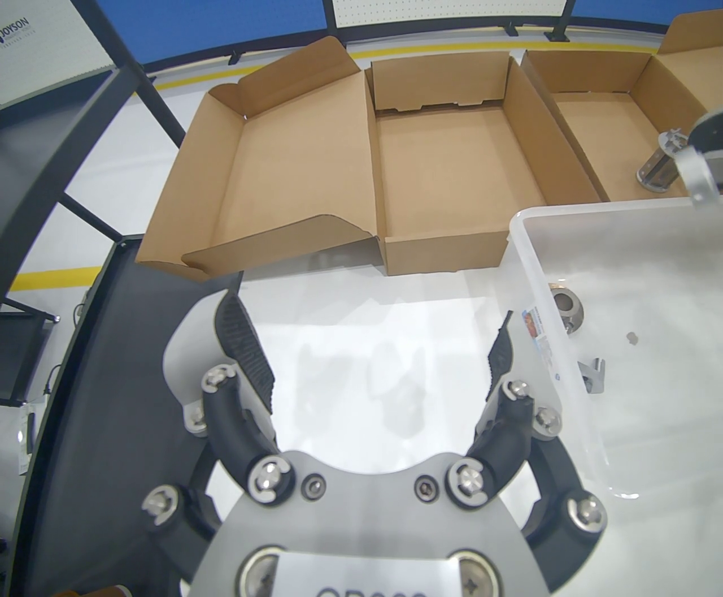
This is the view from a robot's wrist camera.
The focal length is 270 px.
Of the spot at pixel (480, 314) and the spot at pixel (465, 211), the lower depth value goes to the spot at pixel (480, 314).
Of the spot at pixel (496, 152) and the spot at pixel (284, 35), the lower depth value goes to the spot at pixel (496, 152).
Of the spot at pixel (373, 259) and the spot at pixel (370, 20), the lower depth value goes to the spot at pixel (373, 259).
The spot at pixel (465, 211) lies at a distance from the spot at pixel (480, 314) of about 5.2 inches.
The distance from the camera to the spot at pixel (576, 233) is 8.8 inches.
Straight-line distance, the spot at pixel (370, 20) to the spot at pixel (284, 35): 18.5 inches.
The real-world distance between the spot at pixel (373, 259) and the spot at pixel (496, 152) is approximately 9.3 inches.
